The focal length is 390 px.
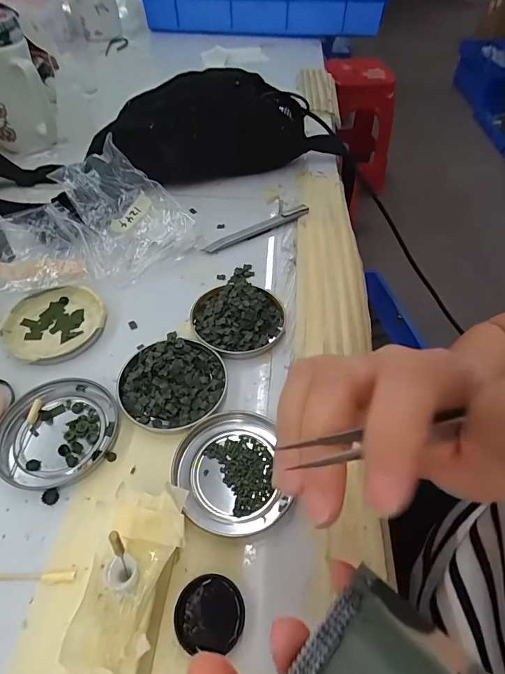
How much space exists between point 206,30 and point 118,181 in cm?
79.7

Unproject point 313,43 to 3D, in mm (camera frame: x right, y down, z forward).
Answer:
(142, -683, 912)

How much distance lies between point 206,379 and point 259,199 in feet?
0.872

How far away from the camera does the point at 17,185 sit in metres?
0.467

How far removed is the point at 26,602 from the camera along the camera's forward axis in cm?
21.2

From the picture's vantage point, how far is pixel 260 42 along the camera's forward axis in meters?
0.942

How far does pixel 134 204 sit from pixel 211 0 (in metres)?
0.769

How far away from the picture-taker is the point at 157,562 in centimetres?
19.7

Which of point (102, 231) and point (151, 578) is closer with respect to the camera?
point (151, 578)

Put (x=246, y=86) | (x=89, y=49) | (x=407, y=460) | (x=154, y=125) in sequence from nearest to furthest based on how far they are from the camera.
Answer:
(x=407, y=460) → (x=246, y=86) → (x=154, y=125) → (x=89, y=49)

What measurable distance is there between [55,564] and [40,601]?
0.018 meters

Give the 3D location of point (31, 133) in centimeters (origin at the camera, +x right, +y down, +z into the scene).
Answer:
(-28.2, -25.9, 49.9)

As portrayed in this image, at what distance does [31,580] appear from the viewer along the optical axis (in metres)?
0.218

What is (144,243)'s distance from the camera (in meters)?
0.375

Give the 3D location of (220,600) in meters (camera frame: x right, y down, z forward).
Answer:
(-0.018, 0.142, 0.212)

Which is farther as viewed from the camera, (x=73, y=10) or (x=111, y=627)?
(x=73, y=10)

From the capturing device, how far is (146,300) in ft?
1.163

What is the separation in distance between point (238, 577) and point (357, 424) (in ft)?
0.474

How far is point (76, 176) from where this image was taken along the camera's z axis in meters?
0.389

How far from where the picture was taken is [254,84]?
439 millimetres

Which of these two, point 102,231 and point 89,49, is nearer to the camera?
point 102,231

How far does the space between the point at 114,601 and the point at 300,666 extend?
0.117 meters

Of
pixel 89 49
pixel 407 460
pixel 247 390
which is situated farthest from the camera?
pixel 89 49
